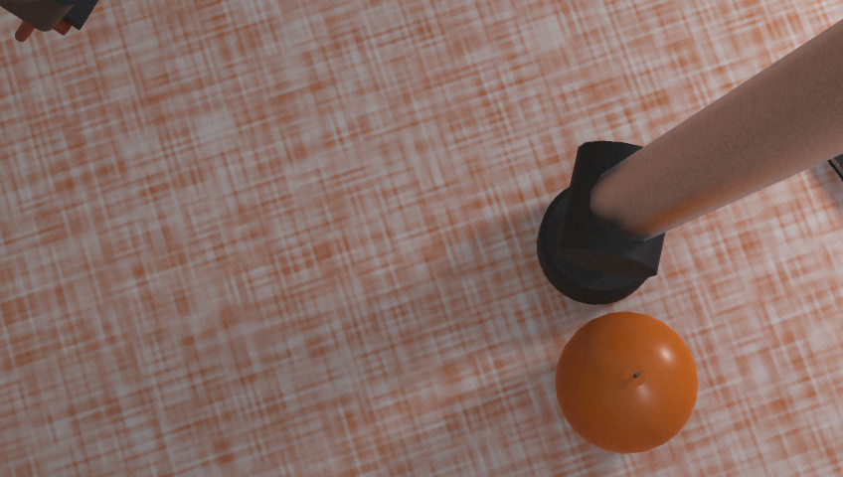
What's the z-distance of the spot at pixel (606, 238) from the camera? (Unit: centimeters) -> 72
depth from camera for the spot at pixel (30, 247)
(Unit: centimeters) -> 86
What's the z-distance of the spot at pixel (695, 374) from the camera? (Unit: centimeters) -> 78
Estimate depth: the spot at pixel (342, 13). (Unit: centimeters) -> 89
